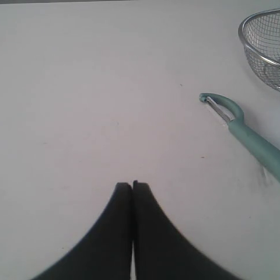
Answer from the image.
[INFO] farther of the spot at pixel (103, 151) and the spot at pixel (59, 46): spot at pixel (59, 46)
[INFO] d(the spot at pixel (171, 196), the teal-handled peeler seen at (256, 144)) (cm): 10.7
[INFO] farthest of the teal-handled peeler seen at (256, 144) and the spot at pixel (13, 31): spot at pixel (13, 31)
